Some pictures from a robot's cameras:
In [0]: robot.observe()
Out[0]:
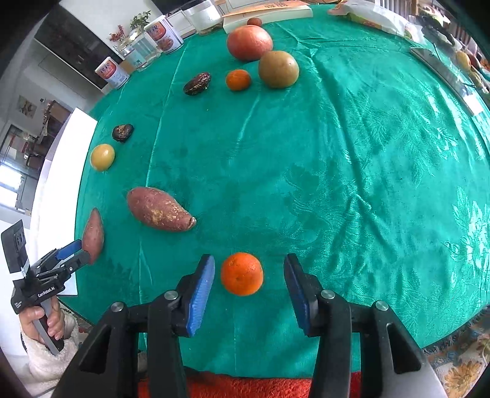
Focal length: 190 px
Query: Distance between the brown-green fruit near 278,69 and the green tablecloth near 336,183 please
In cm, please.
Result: I get 13.9 centimetres.
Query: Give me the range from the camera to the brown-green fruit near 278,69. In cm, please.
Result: 16.2 centimetres.
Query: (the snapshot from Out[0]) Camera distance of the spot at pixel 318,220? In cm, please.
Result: 14.4 centimetres, roughly.
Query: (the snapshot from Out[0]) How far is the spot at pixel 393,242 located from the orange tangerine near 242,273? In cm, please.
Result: 12.2 centimetres
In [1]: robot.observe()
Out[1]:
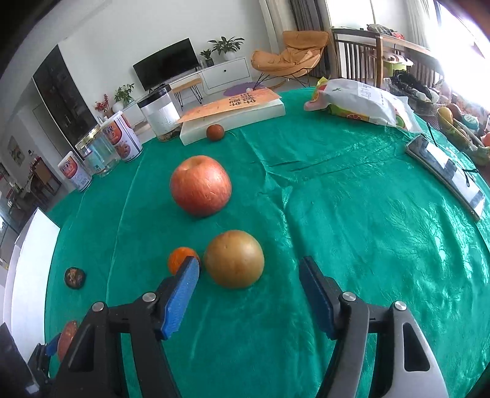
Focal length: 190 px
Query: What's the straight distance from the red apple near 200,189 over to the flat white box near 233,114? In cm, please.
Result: They're about 19.9 centimetres apart.
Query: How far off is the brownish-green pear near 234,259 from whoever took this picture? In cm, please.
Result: 13.1 centimetres, roughly.
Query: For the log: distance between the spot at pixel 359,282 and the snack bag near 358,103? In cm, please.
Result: 27.1 centimetres or so.
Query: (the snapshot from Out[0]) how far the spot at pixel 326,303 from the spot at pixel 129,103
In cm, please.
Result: Around 49.8 centimetres.
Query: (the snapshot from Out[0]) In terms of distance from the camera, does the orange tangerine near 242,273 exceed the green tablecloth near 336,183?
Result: No
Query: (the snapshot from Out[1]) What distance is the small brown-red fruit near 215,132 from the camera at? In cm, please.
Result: Estimated at 30.0 centimetres.
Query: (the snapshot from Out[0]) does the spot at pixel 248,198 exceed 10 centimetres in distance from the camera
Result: Yes
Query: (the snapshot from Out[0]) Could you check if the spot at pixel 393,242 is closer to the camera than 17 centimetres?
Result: Yes
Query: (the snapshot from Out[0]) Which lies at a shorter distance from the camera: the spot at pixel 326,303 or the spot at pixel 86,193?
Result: Going with the spot at pixel 326,303.
